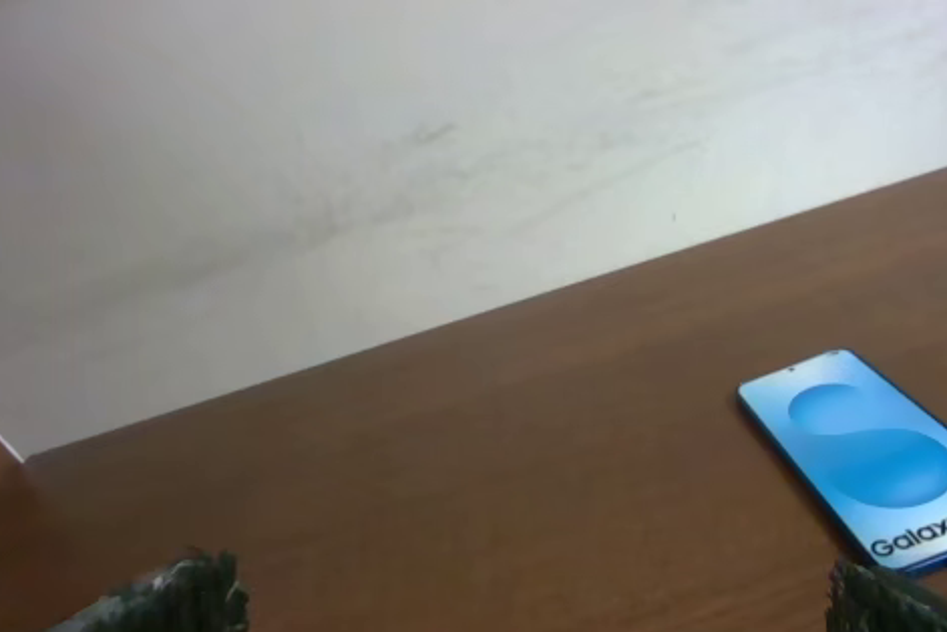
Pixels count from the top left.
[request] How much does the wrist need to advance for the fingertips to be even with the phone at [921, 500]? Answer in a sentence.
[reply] Along where the gripper points, the separation between its tips and the phone at [921, 500] is 166 millimeters.
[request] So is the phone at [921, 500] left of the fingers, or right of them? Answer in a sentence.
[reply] With the gripper as reference, the phone at [921, 500] sits to the right.
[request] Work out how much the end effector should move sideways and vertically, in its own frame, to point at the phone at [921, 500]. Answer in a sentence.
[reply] It's 168 millimeters right and 112 millimeters down in the gripper's frame.
